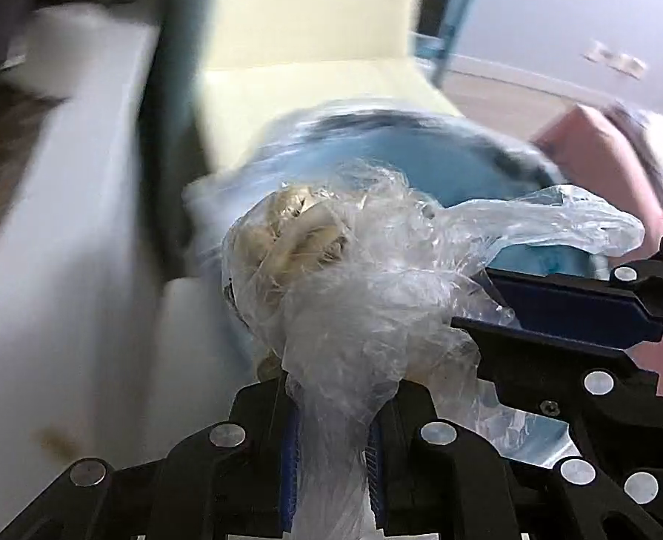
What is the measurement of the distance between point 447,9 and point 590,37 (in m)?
0.81

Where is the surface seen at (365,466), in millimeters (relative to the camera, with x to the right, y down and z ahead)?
(8, 46, 100)

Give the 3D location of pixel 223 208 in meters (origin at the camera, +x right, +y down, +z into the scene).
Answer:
(-0.051, -0.029, 0.212)

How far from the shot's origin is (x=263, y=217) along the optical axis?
123mm

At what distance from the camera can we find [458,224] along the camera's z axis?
12.2 centimetres

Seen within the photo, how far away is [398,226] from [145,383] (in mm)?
455

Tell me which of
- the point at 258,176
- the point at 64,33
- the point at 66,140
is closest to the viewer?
the point at 258,176

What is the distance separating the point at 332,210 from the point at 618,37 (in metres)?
2.16

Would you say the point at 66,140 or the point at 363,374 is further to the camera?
the point at 66,140

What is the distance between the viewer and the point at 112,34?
0.43 m

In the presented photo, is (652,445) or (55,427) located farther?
(55,427)

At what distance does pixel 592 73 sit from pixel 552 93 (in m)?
0.23

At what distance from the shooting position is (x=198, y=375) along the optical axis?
494 mm

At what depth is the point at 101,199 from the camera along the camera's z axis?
32.6 centimetres

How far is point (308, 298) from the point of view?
103mm

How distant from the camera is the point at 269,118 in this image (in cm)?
61.2

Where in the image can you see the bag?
(358, 286)

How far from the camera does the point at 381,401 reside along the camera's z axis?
0.10m
